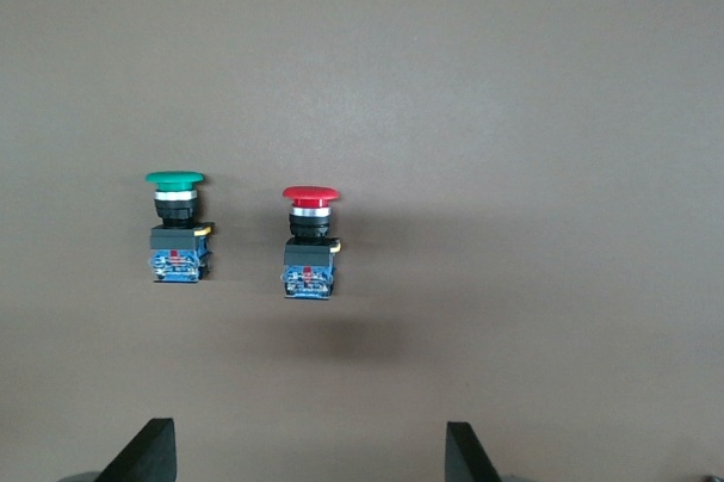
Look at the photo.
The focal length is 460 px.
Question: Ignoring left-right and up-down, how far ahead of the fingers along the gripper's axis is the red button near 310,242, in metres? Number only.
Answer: 0.170

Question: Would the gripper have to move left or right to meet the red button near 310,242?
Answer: left

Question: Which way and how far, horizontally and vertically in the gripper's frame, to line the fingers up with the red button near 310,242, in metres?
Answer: left 0.012 and up 0.056

